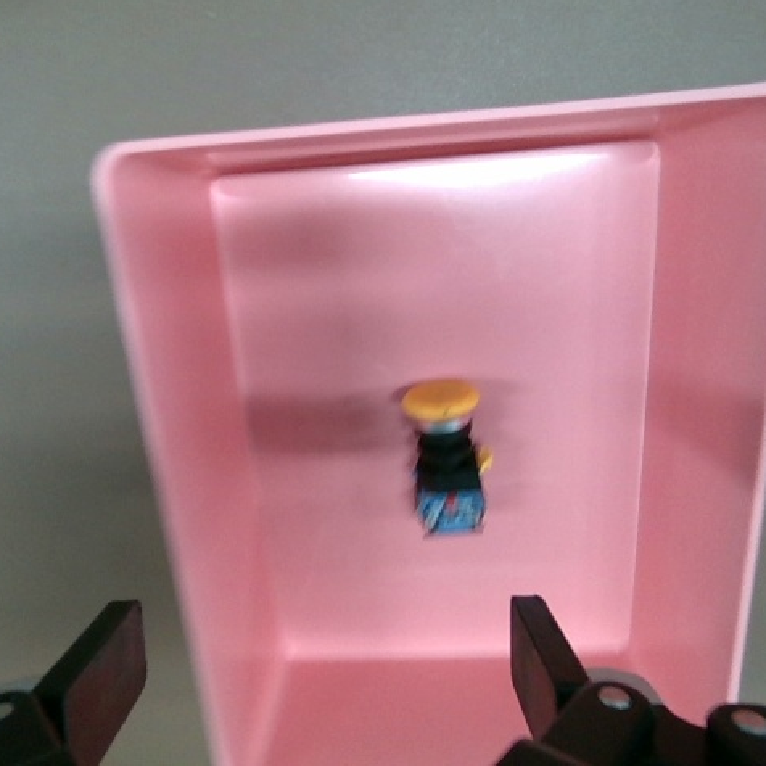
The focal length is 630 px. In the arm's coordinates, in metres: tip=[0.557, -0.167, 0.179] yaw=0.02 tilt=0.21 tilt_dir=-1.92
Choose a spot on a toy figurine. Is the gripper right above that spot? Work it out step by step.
Toy figurine: at (446, 456)
Going straight down, the gripper lands at: (371, 385)
Gap right in the image: about 0.040 m
Gap up in the image: about -0.031 m
Image right, in the arm's axes = (cos(yaw), sin(yaw)) = (cos(0.02), sin(0.02)) = (1.000, 0.020)
Image up, in the arm's axes = (-sin(yaw), cos(yaw)) = (-0.020, 1.000)
Move = gap right * image right + gap up * image up = 0.040 * (1.000, 0.020) + (-0.031) * (-0.020, 1.000) = (0.041, -0.030) m
Target = tip + move = (0.557, -0.167) + (0.041, -0.030) = (0.598, -0.197) m
Length of the move = sqrt(0.041^2 + (-0.030)^2) = 0.051 m
Lined up (within 0.02 m)? 0.051 >= 0.02, so no
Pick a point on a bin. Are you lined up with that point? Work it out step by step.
Bin: at (158, 428)
Going straight down, the gripper lands at: (371, 385)
Gap right in the image: about -0.082 m
Gap up in the image: about 0.012 m, after correcting for the viewing angle (in raw pixels, the point is below the landing spot)
Image right, in the arm's axes = (cos(yaw), sin(yaw)) = (cos(0.02), sin(0.02)) = (1.000, 0.020)
Image up, in the arm's axes = (-sin(yaw), cos(yaw)) = (-0.020, 1.000)
Move = gap right * image right + gap up * image up = -0.082 * (1.000, 0.020) + 0.012 * (-0.020, 1.000) = (-0.082, 0.010) m
Target = tip + move = (0.557, -0.167) + (-0.082, 0.010) = (0.475, -0.157) m
Length of the move = sqrt((-0.082)^2 + 0.010^2) = 0.083 m
Lined up (within 0.02 m)? 0.083 >= 0.02, so no
